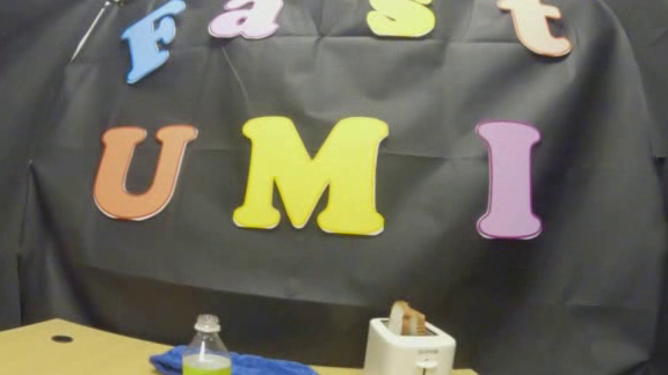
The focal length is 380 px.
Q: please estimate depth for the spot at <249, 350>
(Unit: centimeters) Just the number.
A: 76.9
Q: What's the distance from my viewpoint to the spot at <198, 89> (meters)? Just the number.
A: 1.019
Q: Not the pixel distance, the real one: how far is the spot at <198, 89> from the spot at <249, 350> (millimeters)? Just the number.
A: 826
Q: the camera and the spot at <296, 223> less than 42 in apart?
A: yes
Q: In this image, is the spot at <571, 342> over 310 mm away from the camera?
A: yes
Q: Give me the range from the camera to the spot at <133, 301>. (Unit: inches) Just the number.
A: 33.3
